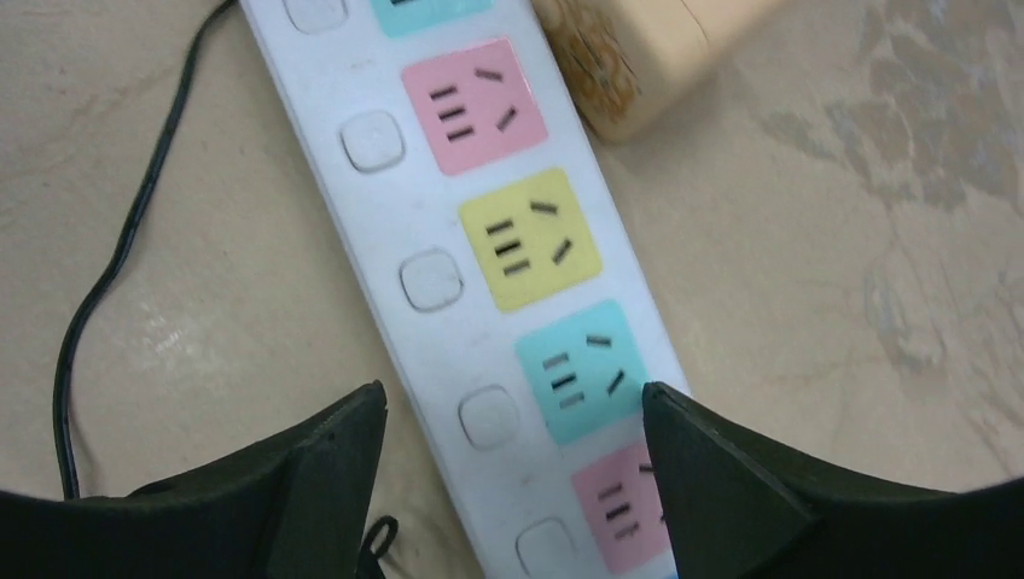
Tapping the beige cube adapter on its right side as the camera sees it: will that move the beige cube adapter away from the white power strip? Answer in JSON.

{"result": "no"}

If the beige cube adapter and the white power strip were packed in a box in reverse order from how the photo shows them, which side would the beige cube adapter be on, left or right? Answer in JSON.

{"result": "left"}

